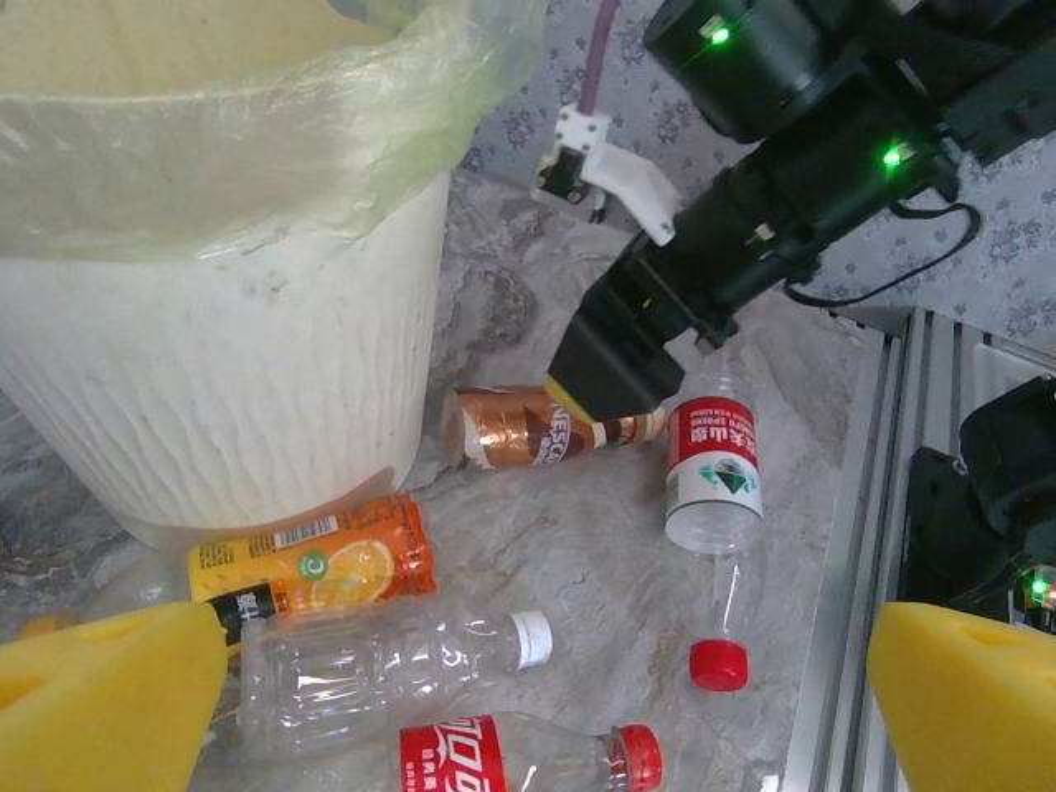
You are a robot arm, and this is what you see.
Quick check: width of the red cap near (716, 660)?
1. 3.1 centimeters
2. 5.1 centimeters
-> 1.
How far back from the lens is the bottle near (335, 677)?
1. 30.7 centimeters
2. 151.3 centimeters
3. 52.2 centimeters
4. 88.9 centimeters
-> 1.
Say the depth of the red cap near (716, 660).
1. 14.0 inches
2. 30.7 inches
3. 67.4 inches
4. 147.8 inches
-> 1.
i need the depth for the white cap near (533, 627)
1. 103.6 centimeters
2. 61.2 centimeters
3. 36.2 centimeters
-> 3.
